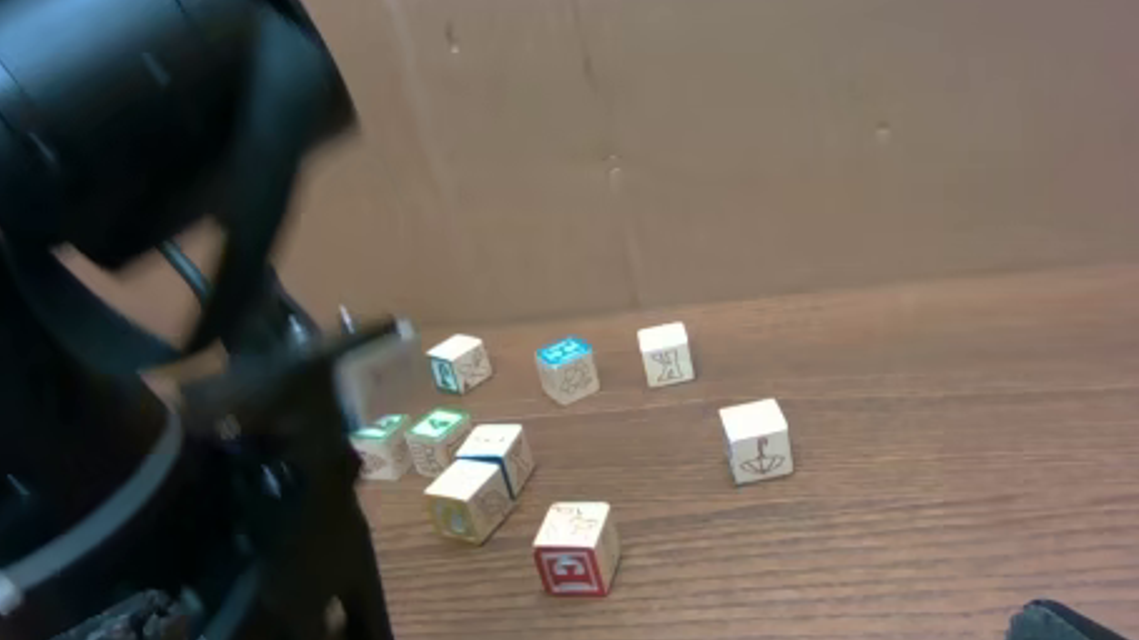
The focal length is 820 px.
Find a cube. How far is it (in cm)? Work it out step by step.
Position in the image: (575, 545)
Endpoints: (577, 503), (577, 596)
Apparent size = 596 - 503 = 93 px
Actual size ≈ 4.1 cm
Depth = focal length · actual size / apparent size = 820 · 4.1 / 93 = 36.2 cm
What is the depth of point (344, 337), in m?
0.23
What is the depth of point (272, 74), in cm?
14.6
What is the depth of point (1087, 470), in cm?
37.7
